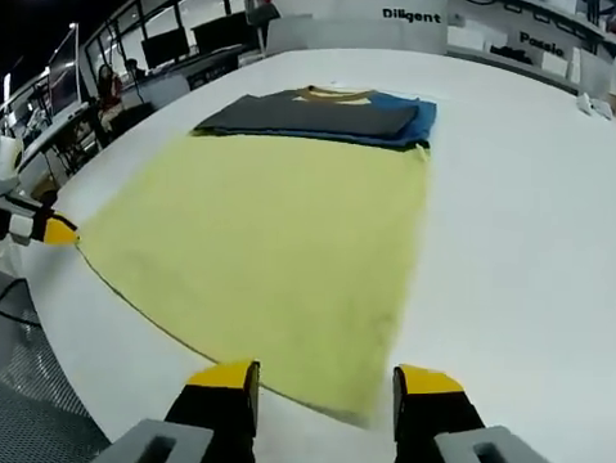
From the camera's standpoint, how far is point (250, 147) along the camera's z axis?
31.3 centimetres

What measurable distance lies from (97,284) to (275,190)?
19.3cm

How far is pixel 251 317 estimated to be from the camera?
0.154 meters

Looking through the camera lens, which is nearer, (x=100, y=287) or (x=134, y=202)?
(x=100, y=287)

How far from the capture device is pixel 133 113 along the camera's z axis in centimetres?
201.4

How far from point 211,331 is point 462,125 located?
0.369 m

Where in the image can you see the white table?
(562, 255)

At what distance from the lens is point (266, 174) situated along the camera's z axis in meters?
0.262

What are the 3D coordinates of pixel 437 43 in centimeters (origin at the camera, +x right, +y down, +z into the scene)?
(115.5, -174.8, 183.2)

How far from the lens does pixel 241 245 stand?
198 millimetres

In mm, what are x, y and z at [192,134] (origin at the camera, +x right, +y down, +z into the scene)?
(-187, -158, 391)

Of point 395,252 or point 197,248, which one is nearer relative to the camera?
point 395,252

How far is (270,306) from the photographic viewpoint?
0.158 metres

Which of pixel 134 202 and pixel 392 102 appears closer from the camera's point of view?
pixel 134 202

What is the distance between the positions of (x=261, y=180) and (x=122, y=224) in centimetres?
16.4

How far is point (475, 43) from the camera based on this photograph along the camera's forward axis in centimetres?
130.7

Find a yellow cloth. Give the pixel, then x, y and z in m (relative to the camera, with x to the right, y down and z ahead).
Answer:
(268, 243), at (-0.029, 0.009, 0.195)

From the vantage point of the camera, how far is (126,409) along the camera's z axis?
113mm

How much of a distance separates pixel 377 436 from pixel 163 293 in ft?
0.545
